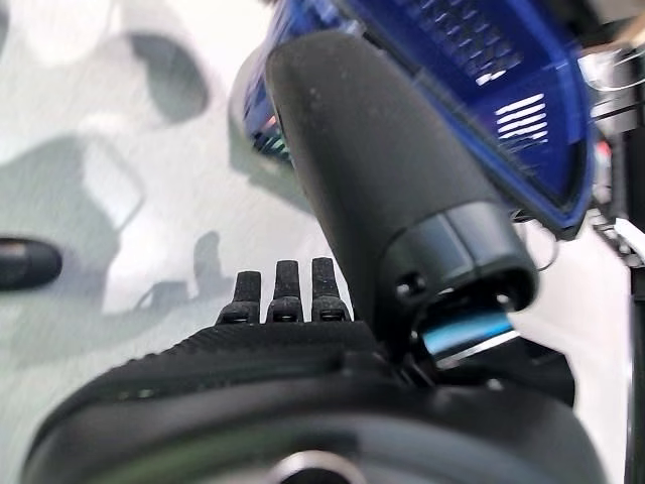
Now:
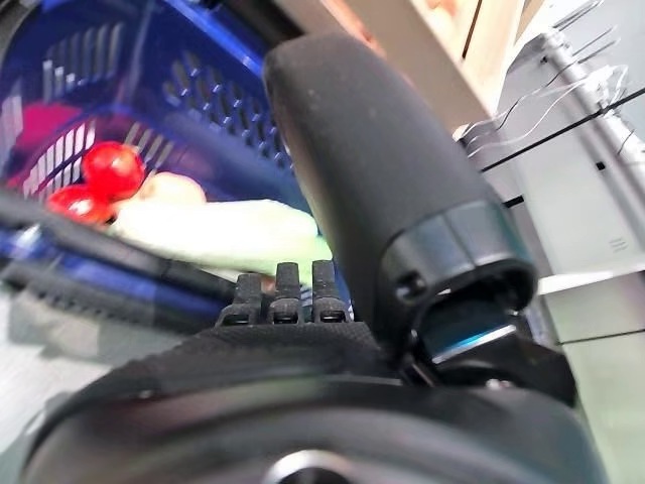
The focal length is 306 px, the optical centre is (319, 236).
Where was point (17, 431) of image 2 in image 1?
[234, 227]
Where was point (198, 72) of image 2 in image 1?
out of view
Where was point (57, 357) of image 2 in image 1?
[257, 186]
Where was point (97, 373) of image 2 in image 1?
[280, 205]
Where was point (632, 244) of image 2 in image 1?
out of view
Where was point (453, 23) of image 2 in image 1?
out of view
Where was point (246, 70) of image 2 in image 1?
out of view
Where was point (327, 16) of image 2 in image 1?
out of view
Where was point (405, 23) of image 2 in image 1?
out of view
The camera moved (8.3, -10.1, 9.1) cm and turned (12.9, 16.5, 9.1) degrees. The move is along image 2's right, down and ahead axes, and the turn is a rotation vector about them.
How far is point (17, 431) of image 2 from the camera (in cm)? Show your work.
Same point in image 1: (234, 227)
Lens distortion: too large to triangulate
Depth ~ 35.0 cm
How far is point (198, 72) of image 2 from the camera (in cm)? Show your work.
Same point in image 1: out of view, so can't triangulate
Depth ~ 35.5 cm
